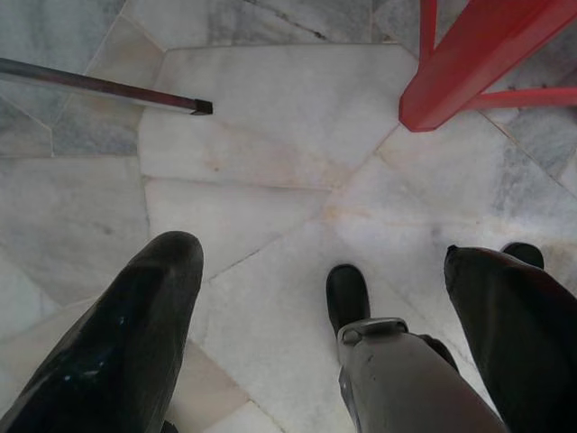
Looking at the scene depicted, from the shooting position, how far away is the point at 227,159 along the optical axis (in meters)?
0.650

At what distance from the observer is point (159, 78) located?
2.154ft

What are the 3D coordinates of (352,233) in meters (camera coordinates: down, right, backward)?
(0.033, 0.106, -0.632)

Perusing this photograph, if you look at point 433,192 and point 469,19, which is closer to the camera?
point 469,19

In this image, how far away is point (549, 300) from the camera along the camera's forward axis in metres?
0.067

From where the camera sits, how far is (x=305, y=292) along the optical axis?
63.8 centimetres

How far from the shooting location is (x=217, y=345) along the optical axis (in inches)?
25.68

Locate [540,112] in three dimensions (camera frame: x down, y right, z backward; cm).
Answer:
(-17.0, 41.7, -60.4)

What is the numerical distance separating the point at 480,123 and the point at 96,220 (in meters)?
0.704

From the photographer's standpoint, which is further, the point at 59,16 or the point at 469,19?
the point at 59,16

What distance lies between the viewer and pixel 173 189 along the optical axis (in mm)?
659

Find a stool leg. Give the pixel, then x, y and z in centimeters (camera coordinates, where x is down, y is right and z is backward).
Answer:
[470,63], at (-16.1, 19.2, -38.7)

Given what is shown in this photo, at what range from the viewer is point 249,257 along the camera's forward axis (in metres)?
0.647

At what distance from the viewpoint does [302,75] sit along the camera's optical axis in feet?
2.089

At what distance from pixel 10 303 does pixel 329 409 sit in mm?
628

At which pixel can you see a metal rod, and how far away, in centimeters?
(99, 86), 50.2 centimeters

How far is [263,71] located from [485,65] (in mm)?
377

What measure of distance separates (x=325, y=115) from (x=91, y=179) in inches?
17.51
